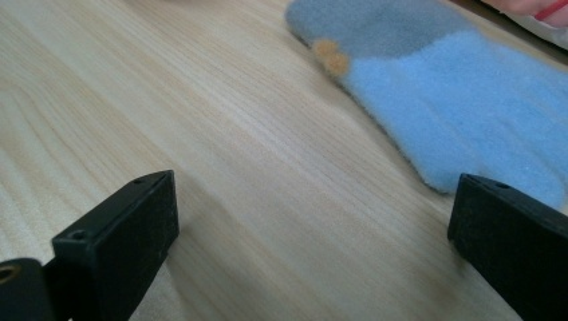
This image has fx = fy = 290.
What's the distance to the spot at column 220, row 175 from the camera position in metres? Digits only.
0.108
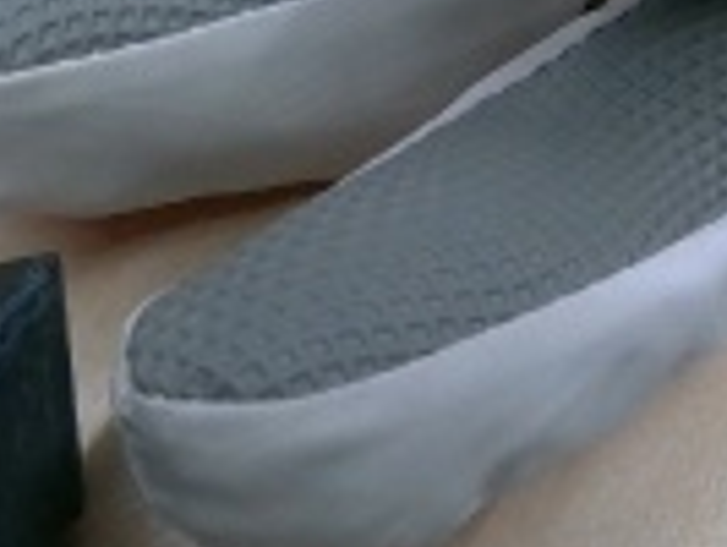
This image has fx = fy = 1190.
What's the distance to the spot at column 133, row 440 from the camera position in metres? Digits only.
0.079
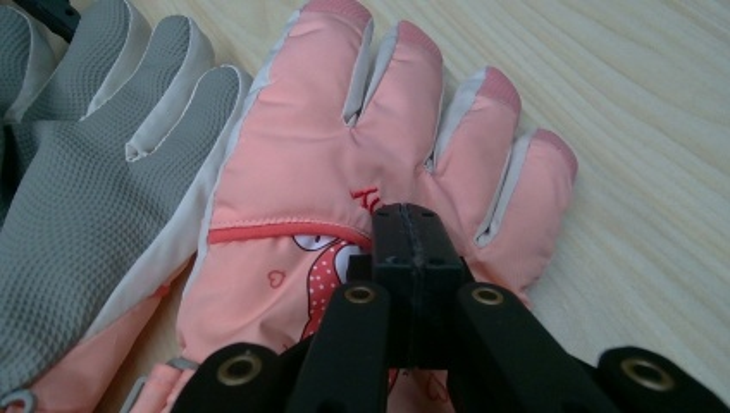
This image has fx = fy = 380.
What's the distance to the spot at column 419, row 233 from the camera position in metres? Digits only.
0.088
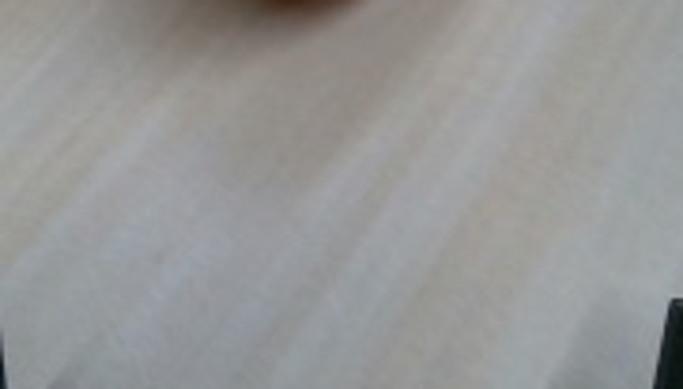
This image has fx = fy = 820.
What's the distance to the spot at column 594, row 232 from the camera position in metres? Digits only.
0.124
